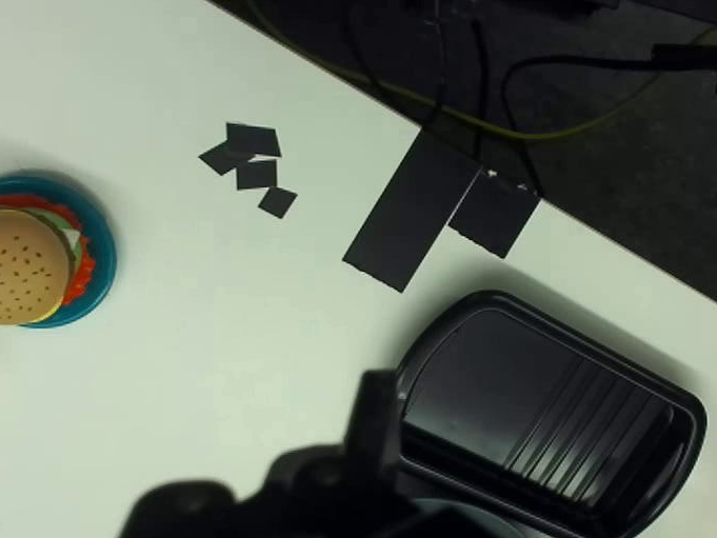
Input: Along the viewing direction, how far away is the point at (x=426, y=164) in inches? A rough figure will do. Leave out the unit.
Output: 21
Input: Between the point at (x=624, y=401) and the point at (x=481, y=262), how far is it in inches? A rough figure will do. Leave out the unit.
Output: 6
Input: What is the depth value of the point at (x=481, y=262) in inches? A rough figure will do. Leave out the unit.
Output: 22
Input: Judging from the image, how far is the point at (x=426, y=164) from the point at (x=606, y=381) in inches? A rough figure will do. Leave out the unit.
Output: 9
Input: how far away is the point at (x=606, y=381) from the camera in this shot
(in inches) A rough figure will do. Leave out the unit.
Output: 23
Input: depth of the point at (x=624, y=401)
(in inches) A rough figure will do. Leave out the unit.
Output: 23
